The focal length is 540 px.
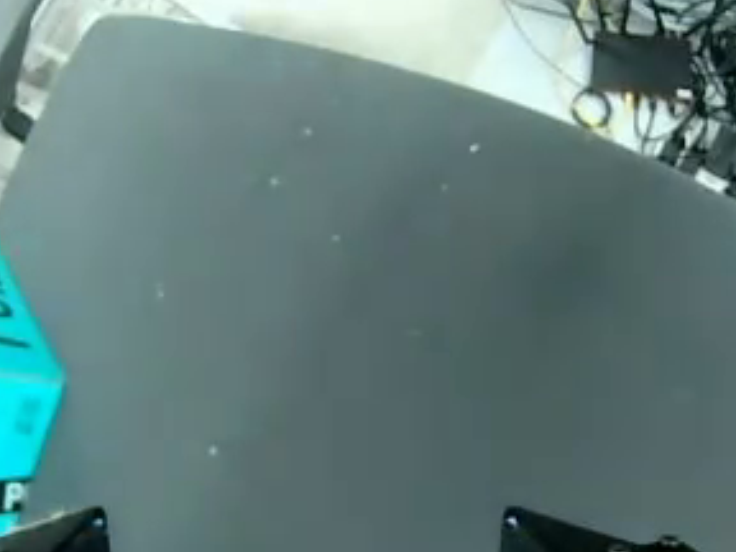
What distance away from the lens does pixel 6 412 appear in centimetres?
41.3

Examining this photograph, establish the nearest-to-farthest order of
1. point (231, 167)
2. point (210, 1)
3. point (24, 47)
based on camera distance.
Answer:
point (231, 167)
point (24, 47)
point (210, 1)

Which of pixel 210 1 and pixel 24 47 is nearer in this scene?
pixel 24 47

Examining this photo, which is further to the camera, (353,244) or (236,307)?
(236,307)

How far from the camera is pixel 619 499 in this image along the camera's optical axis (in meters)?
0.21

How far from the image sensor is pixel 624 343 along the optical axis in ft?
0.77

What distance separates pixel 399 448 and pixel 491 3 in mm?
1227

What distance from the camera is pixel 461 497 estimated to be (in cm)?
25.2

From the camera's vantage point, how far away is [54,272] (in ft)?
1.70

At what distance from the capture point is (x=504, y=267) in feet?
0.90

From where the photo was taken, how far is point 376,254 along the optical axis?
1.036 ft

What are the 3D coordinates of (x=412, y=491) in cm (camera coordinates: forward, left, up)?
(26.6, -2.5, -11.2)

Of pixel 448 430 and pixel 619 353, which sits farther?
pixel 448 430

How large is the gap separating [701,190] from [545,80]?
2.835 feet

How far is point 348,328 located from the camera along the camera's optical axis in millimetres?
312

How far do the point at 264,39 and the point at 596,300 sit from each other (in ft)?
1.13

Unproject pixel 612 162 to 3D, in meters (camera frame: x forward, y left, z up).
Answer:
(0.259, -0.128, 0.061)

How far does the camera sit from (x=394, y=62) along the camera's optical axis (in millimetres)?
1293

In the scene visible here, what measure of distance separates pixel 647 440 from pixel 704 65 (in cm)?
92.2

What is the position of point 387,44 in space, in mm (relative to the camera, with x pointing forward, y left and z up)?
(1323, -62, 605)

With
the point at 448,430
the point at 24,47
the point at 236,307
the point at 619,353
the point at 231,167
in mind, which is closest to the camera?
the point at 619,353

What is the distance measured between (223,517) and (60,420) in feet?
0.80

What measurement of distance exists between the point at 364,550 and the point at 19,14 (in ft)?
4.63
